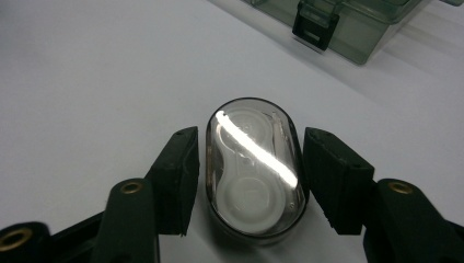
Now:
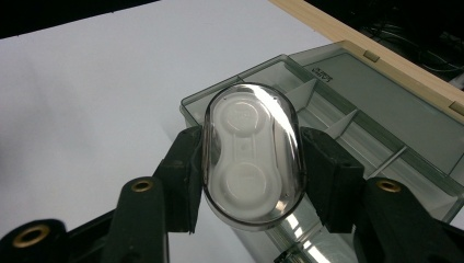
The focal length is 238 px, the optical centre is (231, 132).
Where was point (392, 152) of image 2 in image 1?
out of view
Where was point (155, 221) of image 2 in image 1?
on the gripper
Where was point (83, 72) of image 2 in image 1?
out of view
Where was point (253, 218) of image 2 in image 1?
moved
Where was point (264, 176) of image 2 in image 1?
moved
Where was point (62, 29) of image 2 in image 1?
out of view
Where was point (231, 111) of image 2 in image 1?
moved
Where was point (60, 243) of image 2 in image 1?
on the gripper
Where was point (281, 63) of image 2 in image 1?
out of view
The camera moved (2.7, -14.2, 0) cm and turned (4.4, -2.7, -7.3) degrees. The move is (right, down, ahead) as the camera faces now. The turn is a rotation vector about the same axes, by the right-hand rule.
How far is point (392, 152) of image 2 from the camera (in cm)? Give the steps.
In image 1: out of view, so can't triangulate
Depth ≈ 20.4 cm
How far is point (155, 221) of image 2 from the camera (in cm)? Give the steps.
In image 1: it moves with the camera, so can't triangulate
Depth ≈ 5.5 cm
